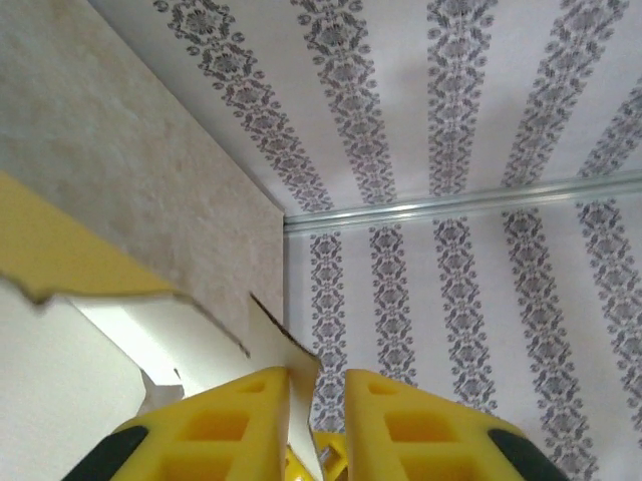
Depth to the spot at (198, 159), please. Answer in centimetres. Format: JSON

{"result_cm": 51.5}

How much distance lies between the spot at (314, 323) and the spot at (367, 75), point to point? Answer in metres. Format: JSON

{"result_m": 0.505}

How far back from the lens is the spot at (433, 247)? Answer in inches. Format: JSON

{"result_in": 31.9}

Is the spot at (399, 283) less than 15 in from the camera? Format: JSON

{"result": false}

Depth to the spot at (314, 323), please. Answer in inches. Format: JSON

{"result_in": 32.5}

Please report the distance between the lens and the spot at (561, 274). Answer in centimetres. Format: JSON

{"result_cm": 73.0}

